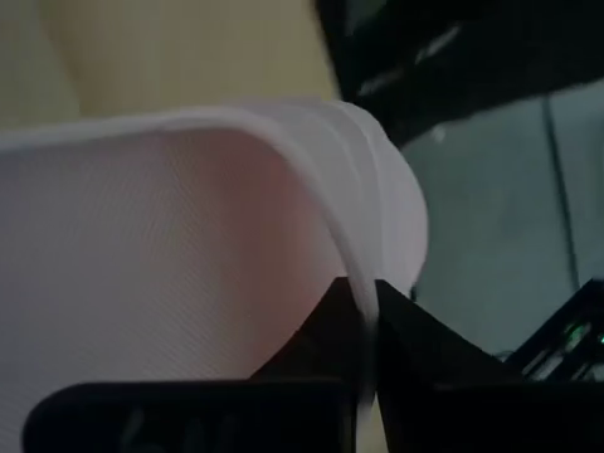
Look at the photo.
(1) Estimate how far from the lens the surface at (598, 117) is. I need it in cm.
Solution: The surface at (598, 117) sits about 191.8 cm away.
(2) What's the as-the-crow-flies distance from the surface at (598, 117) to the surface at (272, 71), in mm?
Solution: Straight line: 2276 mm.
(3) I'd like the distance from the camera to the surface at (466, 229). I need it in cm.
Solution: Approximately 148.0 cm.
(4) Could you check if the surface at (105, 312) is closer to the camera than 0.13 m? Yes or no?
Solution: No
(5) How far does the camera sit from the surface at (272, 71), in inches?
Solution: It's roughly 9.7 in from the lens.
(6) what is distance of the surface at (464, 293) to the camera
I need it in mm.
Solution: Its depth is about 1486 mm.
